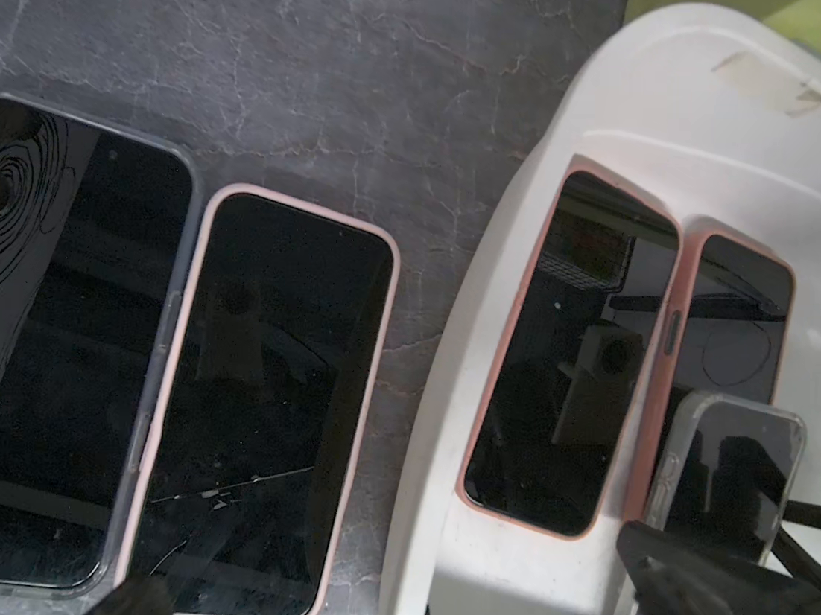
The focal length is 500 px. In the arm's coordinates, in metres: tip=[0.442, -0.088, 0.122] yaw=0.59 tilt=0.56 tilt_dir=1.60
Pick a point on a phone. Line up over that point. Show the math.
Phone: pixel (252, 447)
Spot straight below the gripper: (315, 448)
Offset right in the image ≈ -0.023 m
Offset up in the image ≈ 0.001 m
Image right, in the arm's axes = (cos(yaw), sin(yaw)) = (cos(0.59), sin(0.59)) = (0.831, 0.556)
Image up, in the arm's axes = (-sin(yaw), cos(yaw)) = (-0.556, 0.831)
Move = offset right · image right + offset up · image up = -0.023 · (0.831, 0.556) + 0.001 · (-0.556, 0.831) = (-0.020, -0.012) m
Goal = tip + move = (0.442, -0.088) + (-0.020, -0.012) = (0.422, -0.100) m
Length of the move = √((-0.020)² + (-0.012)²) = 0.023 m
Lined up to begin with (within 0.02 m)? 0.023 ≥ 0.02, so no
